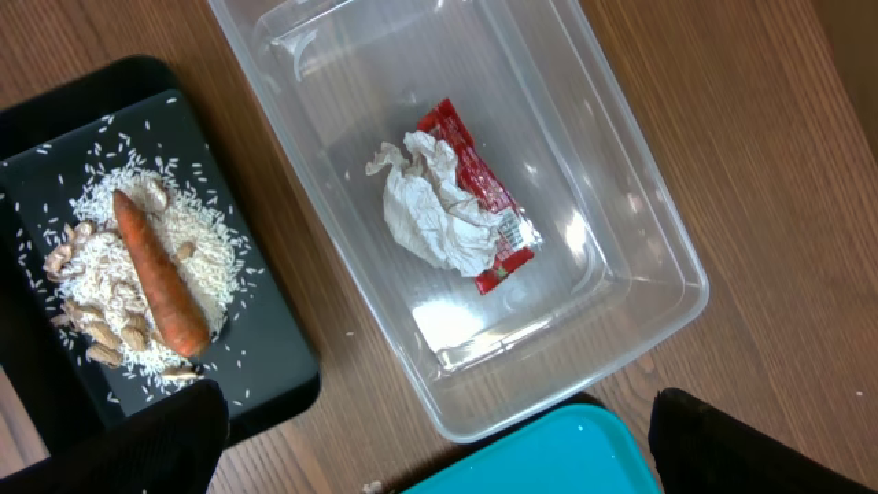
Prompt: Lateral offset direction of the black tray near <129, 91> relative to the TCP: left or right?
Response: Left

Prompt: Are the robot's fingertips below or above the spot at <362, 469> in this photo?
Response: Above

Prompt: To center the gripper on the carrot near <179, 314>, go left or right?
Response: Left

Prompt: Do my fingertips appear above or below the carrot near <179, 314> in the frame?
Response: Below

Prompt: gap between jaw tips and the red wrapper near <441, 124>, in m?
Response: Around 0.240 metres

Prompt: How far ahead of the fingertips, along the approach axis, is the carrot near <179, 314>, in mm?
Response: Around 190 millimetres

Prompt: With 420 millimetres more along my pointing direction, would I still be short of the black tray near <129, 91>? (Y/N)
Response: N

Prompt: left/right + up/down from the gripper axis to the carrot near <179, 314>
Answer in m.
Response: 0.186 metres left, 0.109 metres down

